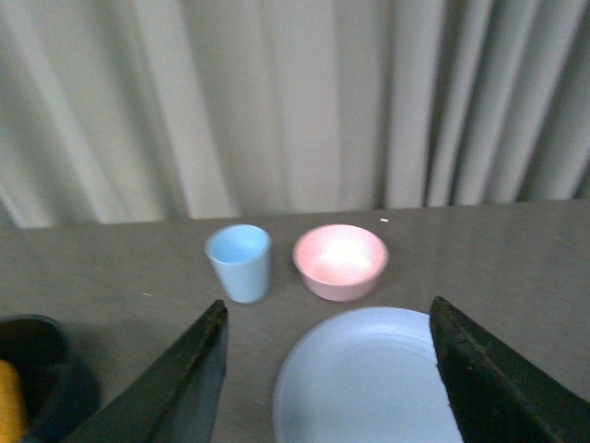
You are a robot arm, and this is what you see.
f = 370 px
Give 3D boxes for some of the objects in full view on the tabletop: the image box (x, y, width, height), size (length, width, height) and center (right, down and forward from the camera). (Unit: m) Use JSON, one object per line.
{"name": "pink bowl", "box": [293, 224, 95, 78], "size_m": [0.119, 0.119, 0.044], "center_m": [0.063, 0.061, 0.510]}

